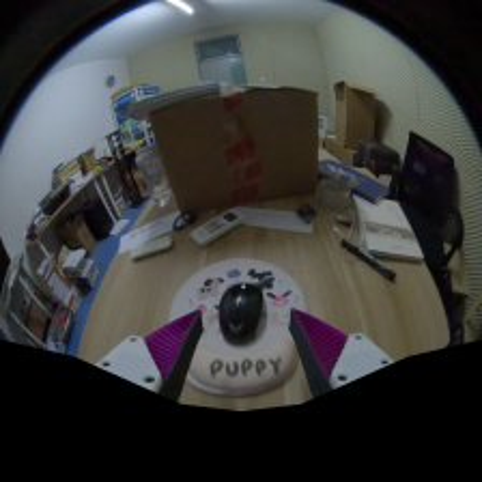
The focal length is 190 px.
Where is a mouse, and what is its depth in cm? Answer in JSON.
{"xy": [242, 304], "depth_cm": 25.9}
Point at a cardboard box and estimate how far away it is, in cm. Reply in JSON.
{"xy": [252, 145], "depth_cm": 41.6}
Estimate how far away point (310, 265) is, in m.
0.342
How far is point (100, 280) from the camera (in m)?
1.308
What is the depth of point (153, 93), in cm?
244.7
